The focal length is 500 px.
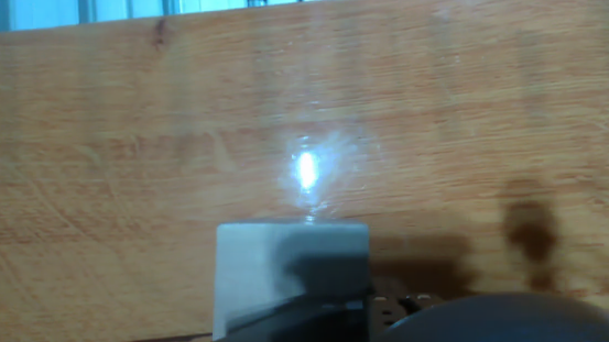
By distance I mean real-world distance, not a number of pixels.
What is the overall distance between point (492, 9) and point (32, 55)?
24.2 centimetres

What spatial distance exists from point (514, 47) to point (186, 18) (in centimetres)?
17.1

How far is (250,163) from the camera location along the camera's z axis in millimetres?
257

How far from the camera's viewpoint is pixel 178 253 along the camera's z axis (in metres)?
0.254

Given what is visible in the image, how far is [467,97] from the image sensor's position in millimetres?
259

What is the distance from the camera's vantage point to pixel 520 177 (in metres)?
0.255

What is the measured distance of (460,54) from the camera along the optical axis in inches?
10.24

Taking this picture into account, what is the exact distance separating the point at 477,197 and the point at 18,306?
24.1cm

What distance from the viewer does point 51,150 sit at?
0.850 ft

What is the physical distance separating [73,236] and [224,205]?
0.079m

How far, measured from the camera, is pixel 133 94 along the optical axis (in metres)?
0.261

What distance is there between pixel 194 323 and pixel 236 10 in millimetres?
164

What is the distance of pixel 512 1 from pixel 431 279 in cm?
15.0

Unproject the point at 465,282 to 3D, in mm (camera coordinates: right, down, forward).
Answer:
(81, 56, 252)

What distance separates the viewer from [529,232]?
253mm

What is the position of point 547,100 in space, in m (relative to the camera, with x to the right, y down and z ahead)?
(0.125, -0.036, 0.258)

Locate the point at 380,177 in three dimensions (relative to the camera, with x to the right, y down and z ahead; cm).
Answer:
(3.9, 0.3, 25.6)

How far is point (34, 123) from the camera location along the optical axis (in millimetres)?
260
